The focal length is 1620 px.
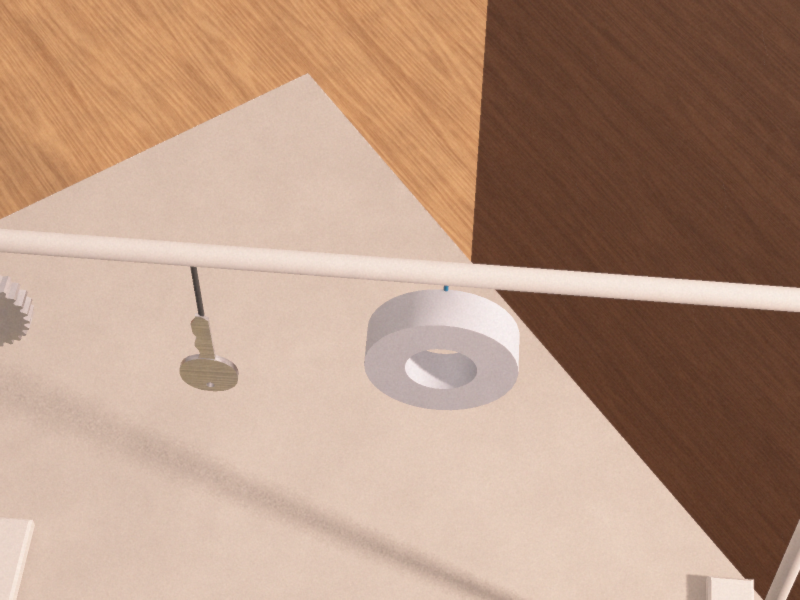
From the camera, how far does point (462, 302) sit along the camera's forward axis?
0.697 metres

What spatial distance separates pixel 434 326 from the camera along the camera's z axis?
0.689m

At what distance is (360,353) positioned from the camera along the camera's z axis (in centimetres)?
118.4

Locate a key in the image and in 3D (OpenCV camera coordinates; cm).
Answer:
[207,363], at (-9.0, 3.0, 76.0)

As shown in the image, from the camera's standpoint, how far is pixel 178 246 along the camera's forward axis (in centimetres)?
69.2

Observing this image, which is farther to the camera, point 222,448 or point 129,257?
point 222,448

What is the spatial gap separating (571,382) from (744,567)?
0.451 metres

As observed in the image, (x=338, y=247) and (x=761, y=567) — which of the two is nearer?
(x=338, y=247)

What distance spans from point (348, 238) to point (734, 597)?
15.75 inches

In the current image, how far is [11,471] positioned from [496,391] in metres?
0.513

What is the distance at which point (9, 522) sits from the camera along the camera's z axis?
42.89 inches

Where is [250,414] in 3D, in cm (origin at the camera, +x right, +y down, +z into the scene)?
(-10.6, 8.2, 115.3)

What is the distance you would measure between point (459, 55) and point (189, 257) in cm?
200.4

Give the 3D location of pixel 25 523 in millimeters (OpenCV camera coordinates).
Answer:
(-252, 150, 1089)

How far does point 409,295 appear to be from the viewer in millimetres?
702

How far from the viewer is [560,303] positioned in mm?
1605

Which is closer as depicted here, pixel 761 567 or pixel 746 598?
pixel 746 598

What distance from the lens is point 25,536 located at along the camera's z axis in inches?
42.68
